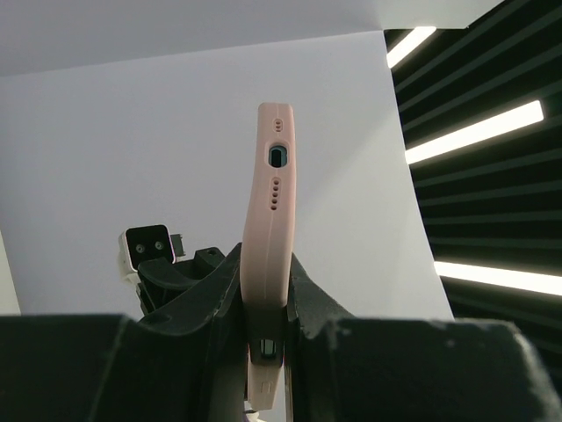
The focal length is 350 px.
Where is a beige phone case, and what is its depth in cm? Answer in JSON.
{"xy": [270, 220], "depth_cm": 8.7}
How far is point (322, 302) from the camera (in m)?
0.088
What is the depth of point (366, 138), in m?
0.890
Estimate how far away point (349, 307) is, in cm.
83.7
